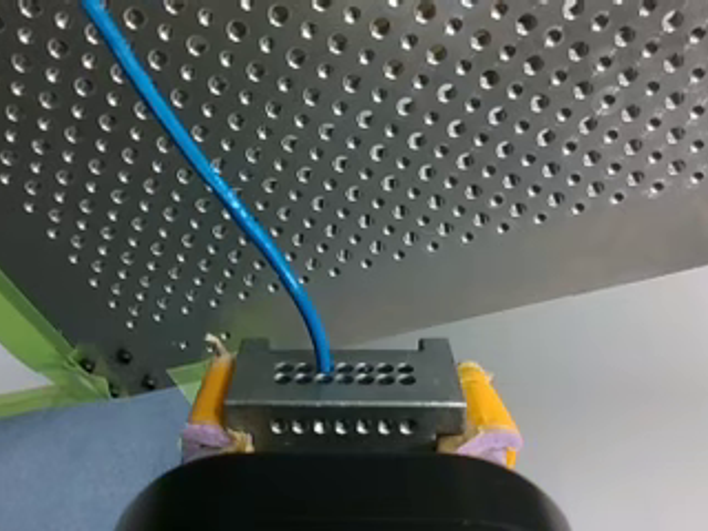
I want the one farther from the camera, pixel column 277, row 339 or pixel column 505, row 240.
Answer:
pixel column 277, row 339
How far is the desk at column 529, row 133 from where the picture was taken in mm? Roughly is fine. Just the number.
Answer:
333
How far back from the lens is pixel column 401, row 147 in mm? Roughly is fine. Just the number.
Answer:
338
i need the depth for pixel column 605, row 34
Use mm. Roughly is fine. Just the number.
Answer:
300
